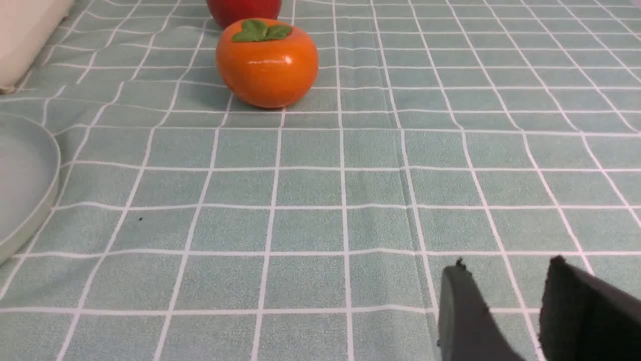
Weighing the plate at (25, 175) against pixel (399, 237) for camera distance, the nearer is pixel (399, 237).
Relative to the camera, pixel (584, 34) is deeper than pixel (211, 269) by 20 centimetres.
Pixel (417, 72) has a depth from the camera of 41 centimetres.
